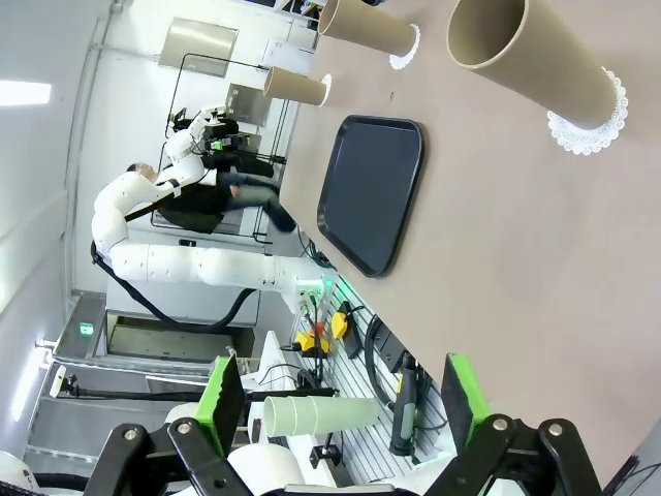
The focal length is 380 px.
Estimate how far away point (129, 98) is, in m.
3.36
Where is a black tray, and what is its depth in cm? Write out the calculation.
Location: (375, 164)
Opposite edges: (350, 259), (387, 119)
Size in pixels = √((387 - 350)² + (259 - 119)²) = 145 px
True size ≈ 26.5 cm
Distance from the camera = focal length × true size / size in pixels = 380 × 26.5 / 145 = 69.4 cm
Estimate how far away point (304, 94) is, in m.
0.94
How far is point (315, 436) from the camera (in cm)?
100.8
